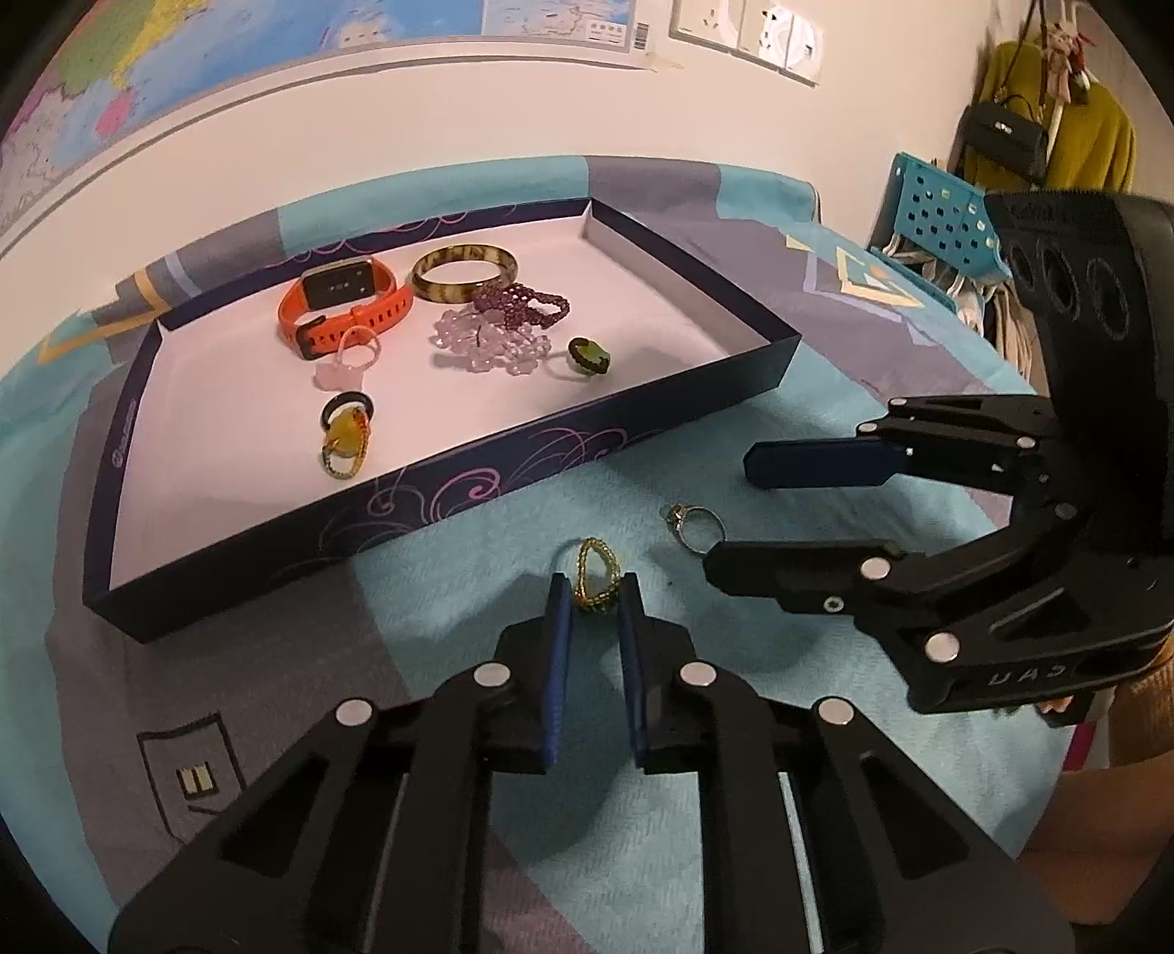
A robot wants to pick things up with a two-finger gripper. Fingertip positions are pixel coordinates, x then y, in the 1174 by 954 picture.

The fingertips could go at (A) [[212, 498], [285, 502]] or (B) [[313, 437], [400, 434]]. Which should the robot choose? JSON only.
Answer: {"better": "B", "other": "misses"}

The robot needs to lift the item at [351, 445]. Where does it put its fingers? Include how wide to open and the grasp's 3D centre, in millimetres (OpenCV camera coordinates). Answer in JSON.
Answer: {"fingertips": [[309, 446], [394, 455]], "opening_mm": 37, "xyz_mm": [-88, -9, 148]}

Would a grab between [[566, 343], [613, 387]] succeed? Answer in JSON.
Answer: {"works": true}

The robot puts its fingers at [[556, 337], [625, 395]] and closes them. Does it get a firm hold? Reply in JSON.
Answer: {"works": true}

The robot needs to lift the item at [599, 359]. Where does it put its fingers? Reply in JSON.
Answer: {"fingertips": [[558, 376], [619, 351]]}

